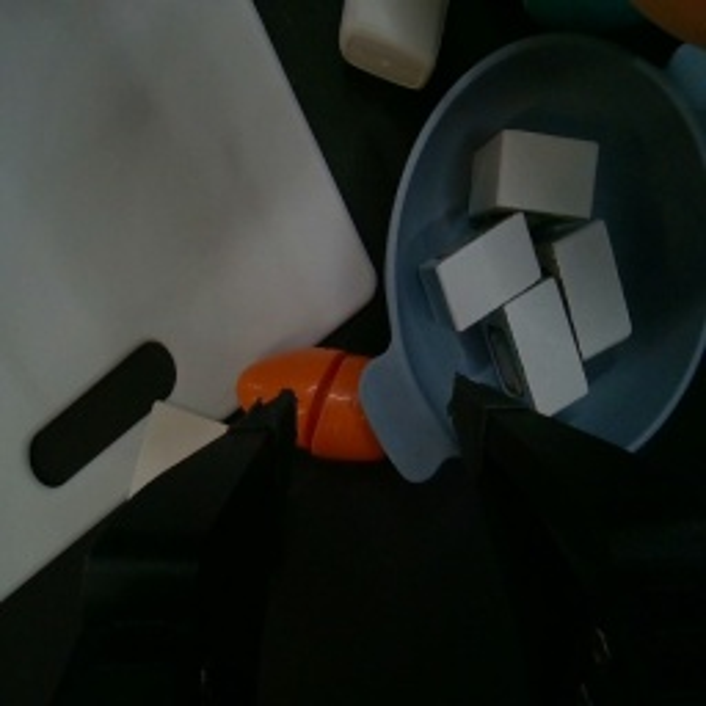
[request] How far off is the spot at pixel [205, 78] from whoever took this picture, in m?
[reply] 0.185 m
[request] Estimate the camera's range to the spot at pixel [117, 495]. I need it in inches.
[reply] 7.7 in
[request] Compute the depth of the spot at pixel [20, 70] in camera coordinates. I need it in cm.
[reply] 18.4 cm
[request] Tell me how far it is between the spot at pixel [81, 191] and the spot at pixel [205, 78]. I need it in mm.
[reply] 66 mm
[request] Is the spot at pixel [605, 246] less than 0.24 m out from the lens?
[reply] yes
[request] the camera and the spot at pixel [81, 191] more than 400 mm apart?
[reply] no
